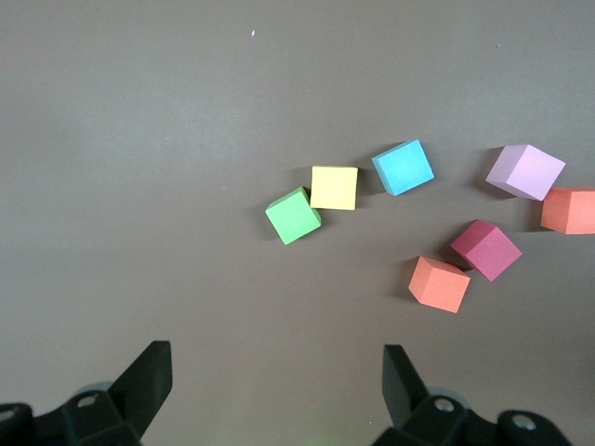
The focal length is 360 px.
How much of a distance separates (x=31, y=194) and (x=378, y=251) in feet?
1.926

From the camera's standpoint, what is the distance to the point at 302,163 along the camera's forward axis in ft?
1.866

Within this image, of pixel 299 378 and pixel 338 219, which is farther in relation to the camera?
pixel 299 378

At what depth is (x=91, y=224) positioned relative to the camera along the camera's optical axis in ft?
1.980

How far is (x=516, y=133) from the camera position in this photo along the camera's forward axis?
21.58 inches

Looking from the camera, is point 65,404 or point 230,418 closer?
point 65,404

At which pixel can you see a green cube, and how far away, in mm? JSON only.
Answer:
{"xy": [293, 214], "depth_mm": 526}

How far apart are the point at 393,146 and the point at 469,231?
0.182m

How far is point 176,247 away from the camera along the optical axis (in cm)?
60.6

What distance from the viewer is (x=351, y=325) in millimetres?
620

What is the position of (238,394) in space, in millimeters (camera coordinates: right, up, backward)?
(-113, -307, -657)

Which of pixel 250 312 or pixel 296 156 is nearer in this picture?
pixel 296 156

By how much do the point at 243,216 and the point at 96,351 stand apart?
1.232 ft

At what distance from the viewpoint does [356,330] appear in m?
0.621

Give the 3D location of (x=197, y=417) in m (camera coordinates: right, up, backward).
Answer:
(-0.193, -0.358, -0.670)

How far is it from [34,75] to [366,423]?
0.809 metres

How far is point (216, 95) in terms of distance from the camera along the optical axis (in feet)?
1.817

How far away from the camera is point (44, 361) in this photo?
0.660 meters
